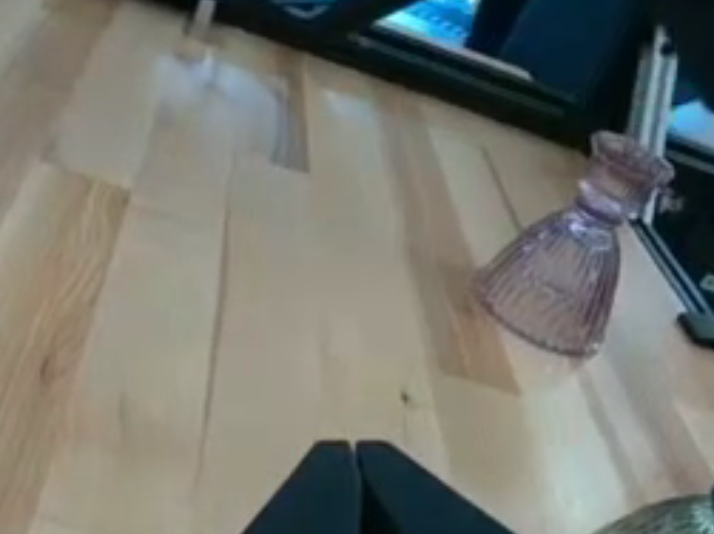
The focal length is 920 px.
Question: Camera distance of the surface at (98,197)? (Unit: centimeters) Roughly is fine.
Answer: 41 cm

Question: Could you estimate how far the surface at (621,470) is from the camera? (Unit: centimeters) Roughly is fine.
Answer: 38 cm

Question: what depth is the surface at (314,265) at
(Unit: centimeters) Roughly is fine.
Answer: 43 cm

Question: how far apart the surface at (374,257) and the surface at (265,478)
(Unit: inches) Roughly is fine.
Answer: 7 in

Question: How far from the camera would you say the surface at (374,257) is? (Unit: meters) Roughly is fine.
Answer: 0.46 m

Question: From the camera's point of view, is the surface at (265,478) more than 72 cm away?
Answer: Nope

